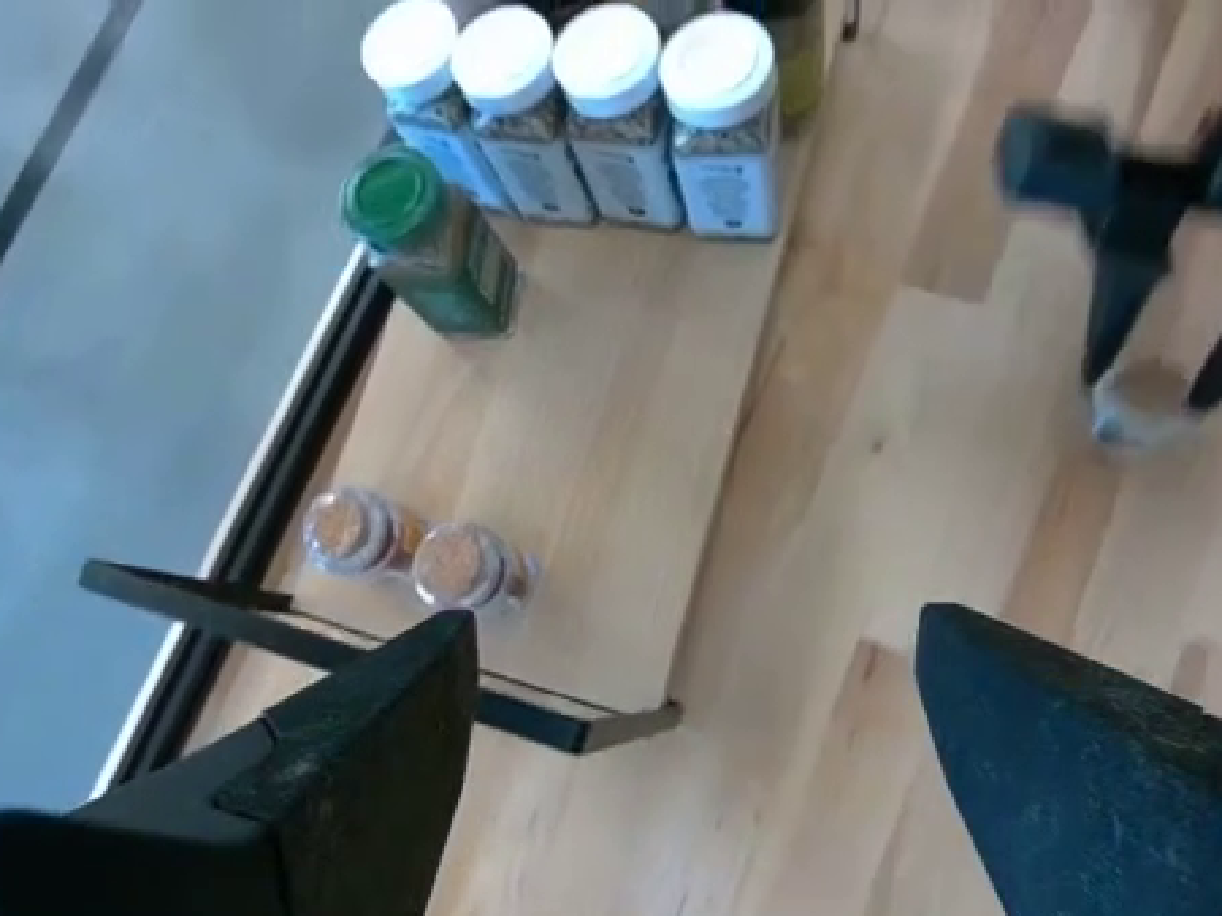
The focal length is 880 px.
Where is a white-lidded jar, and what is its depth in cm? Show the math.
Position in the image: (716, 66)
Opposite edges: (676, 129), (779, 122)
Apparent size = √((779 − 676)² + (129 − 122)²) = 103 px
Actual size ≈ 3.9 cm
Distance = focal length × actual size / apparent size = 880 × 3.9 / 103 = 33.3 cm
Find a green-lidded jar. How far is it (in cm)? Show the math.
Position in the image: (445, 266)
Opposite edges: (394, 288), (475, 207)
Apparent size = √((475 − 394)² + (288 − 207)²) = 115 px
Actual size ≈ 5.0 cm
Distance = focal length × actual size / apparent size = 880 × 5.0 / 115 = 38.3 cm
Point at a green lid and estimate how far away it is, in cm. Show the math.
Position in the image: (396, 193)
Opposite edges: (358, 232), (427, 163)
Apparent size = √((427 − 358)² + (232 − 163)²) = 98 px
Actual size ≈ 4.0 cm
Distance = focal length × actual size / apparent size = 880 × 4.0 / 98 = 35.9 cm
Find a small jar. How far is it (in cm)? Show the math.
Position in the image: (470, 567)
Opposite edges: (413, 566), (532, 566)
Apparent size = 532 − 413 = 119 px
Actual size ≈ 5.6 cm
Distance = focal length × actual size / apparent size = 880 × 5.6 / 119 = 41.4 cm
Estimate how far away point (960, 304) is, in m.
0.448
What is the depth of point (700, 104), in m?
0.313
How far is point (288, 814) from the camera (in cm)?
6.0
